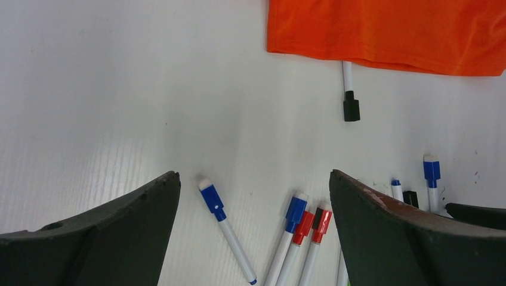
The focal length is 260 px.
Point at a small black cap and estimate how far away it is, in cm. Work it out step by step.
Location: (350, 103)
Edge pixels: (349, 90), (352, 121)
Apparent span = sqrt((352 - 349)**2 + (121 - 90)**2) = 31 px
Actual span ~ 3.4 cm
Distance from the camera = focal length * actual span / apparent span = 260 * 3.4 / 31 = 28.5 cm
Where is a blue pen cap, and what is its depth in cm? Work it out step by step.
Location: (299, 199)
Edge pixels: (288, 232), (302, 193)
Apparent span = sqrt((302 - 288)**2 + (232 - 193)**2) = 41 px
Actual span ~ 4.1 cm
Distance from the camera = focal length * actual span / apparent span = 260 * 4.1 / 41 = 26.0 cm
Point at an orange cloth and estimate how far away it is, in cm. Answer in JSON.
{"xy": [422, 36], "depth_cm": 30.9}
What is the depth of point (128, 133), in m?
0.221
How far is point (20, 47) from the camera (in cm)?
20.0
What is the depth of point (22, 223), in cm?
19.7
